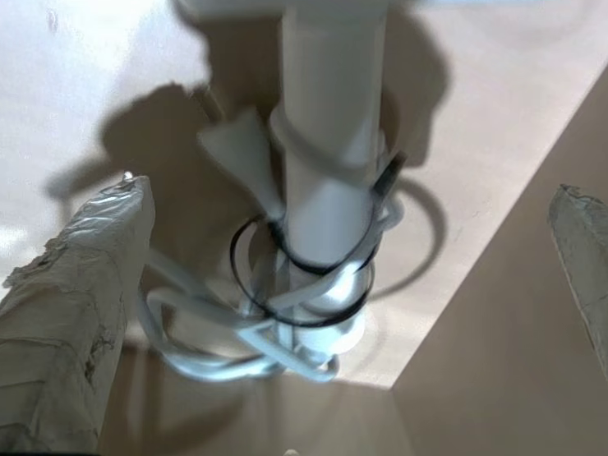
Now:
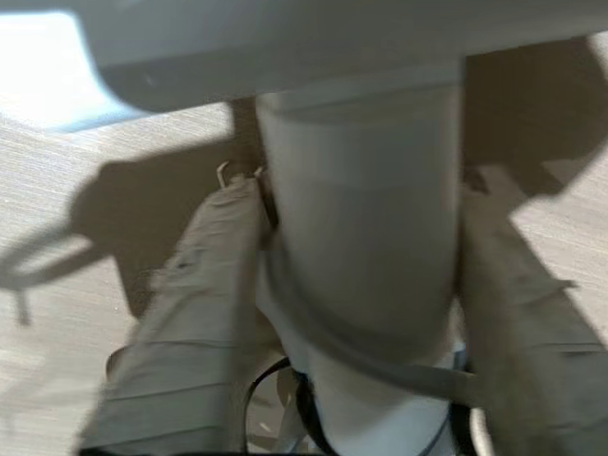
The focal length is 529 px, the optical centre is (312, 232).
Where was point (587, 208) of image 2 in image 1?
[444, 121]
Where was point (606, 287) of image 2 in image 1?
[468, 182]
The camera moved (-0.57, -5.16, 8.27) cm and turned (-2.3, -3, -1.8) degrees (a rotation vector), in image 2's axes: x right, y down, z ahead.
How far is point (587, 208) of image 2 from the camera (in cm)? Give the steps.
Same point in image 1: (444, 121)
Lens distortion: small
Corrected for the turn = (444, 121) rotated by (2.3, 3, 1.8) degrees = (479, 102)
Disparity in x = 479 - 587 = -108 px
Pixels from centre = 479 - 312 = 167 px
Depth = (focal length × move right - pixels from centre × move ahead) / disparity = (529 × (-0.57) - 167 × 8.27) / (-108) = (-301.53 - 1381.09) / (-108) = -1682.62 / (-108) = 15.6 cm
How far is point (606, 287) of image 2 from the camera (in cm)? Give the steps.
Same point in image 1: (468, 182)
Lens distortion: small
Corrected for the turn = (468, 182) rotated by (2.3, 3, 1.8) degrees = (501, 165)
Disparity in y = 165 - 287 = -122 px
Pixels from centre = 165 - 232 = -67 px
Depth = (focal length × move down - pixels from centre × move ahead) / disparity = (529 × (-5.16) - (-67) × 8.27) / (-122) = (-2729.64 - (-554.09)) / (-122) = -2175.55 / (-122) = 17.8 cm
